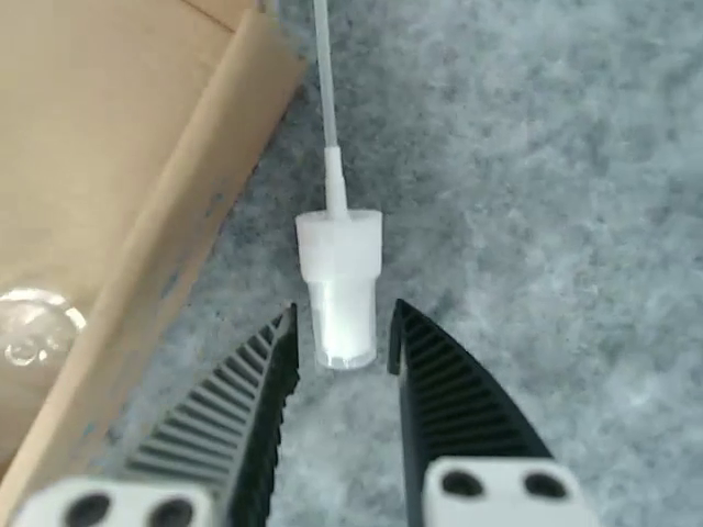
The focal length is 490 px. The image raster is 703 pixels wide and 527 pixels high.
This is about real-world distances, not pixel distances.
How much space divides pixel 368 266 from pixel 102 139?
0.317 feet

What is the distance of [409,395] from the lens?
101 mm

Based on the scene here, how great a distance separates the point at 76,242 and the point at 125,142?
0.038m

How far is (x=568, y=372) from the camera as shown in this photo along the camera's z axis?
0.544 ft

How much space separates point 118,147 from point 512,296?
0.454 ft

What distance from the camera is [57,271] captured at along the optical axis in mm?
168

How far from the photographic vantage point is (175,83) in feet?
0.519

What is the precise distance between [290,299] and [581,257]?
97mm

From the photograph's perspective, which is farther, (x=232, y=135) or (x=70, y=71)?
(x=70, y=71)

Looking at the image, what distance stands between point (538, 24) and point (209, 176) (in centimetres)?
11.1

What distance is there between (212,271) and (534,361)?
4.44 inches

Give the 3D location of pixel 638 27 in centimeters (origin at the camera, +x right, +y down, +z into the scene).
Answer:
(8.8, -7.3, 15.1)

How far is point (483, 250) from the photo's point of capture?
16.3 centimetres

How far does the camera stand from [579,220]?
0.159 metres

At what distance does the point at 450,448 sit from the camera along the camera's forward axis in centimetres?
8.5

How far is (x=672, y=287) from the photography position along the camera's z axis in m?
0.160

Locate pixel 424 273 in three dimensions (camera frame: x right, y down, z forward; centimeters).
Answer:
(2.5, 0.2, 16.5)

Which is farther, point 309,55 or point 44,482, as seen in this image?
point 309,55

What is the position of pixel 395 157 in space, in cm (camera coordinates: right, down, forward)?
(1.5, -3.6, 16.1)

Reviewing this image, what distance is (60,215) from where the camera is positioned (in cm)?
16.6
